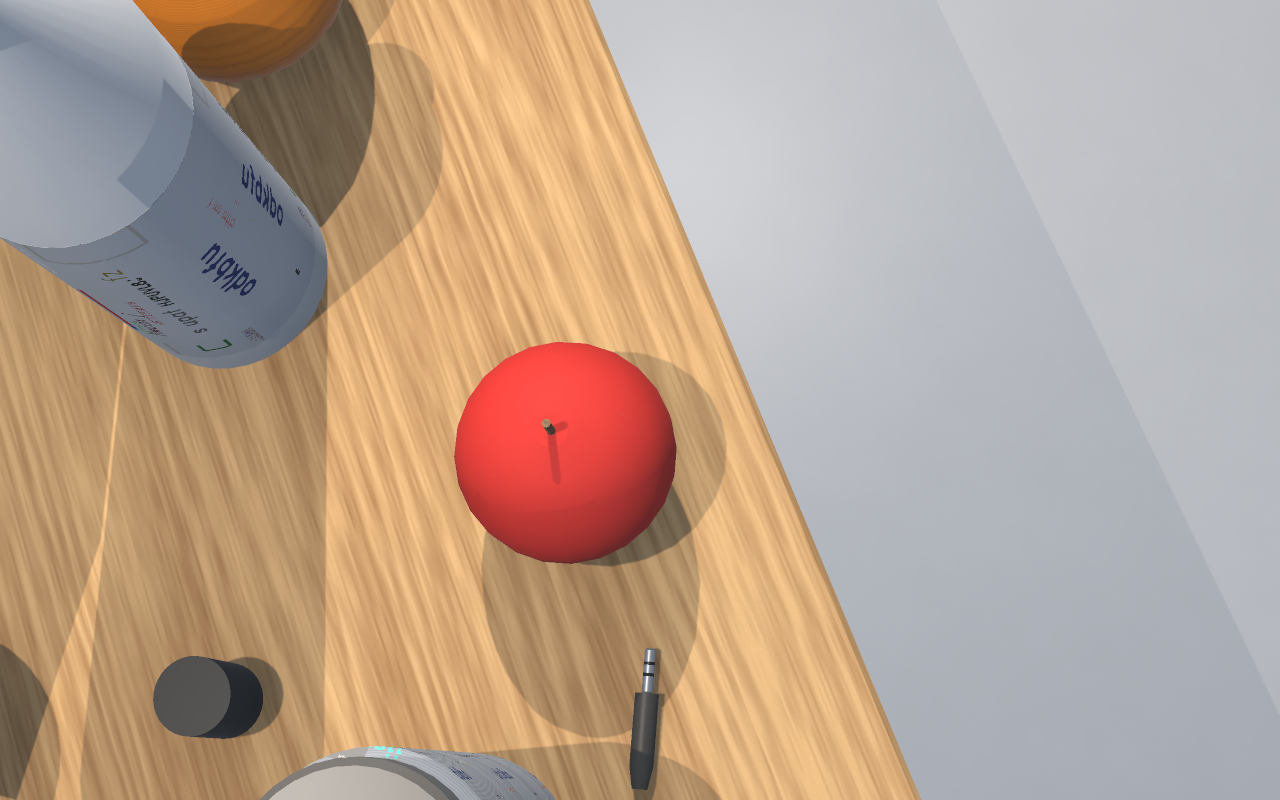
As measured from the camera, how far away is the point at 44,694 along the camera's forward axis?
517 mm

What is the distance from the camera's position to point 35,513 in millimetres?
531

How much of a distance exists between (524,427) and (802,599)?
0.363ft

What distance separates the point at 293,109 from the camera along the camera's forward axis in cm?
55.8

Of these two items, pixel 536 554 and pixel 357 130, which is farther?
pixel 357 130

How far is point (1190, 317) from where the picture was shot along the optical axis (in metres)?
1.37

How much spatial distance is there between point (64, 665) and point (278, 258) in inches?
6.04

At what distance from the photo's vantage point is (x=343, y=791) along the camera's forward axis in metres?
0.36

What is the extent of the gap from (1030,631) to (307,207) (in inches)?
36.41

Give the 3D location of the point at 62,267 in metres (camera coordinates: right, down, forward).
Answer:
(-0.158, -0.036, 0.432)

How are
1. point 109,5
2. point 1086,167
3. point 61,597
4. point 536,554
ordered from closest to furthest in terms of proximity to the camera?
point 109,5 → point 536,554 → point 61,597 → point 1086,167

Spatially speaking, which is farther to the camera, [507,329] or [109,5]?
[507,329]

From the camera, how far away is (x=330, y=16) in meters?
0.53

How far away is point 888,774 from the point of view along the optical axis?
1.599 feet

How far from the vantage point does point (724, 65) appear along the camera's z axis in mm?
1460

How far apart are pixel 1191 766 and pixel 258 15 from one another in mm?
1052

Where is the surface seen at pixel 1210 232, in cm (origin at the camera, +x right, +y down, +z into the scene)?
(50.0, -14.7, 138.3)
